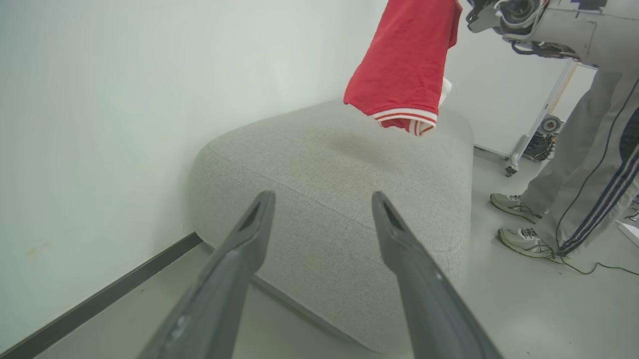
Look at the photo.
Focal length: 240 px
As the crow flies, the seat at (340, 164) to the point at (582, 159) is 0.89 metres.
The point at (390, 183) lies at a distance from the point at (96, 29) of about 0.50 metres.
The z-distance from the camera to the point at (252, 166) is 0.44 metres.
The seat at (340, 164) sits 0.45 metres from the camera.
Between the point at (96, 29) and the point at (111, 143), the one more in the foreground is the point at (96, 29).
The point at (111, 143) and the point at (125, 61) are 0.14 metres apart.
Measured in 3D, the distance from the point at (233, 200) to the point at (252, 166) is 0.07 metres.
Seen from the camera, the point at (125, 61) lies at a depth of 0.36 metres.
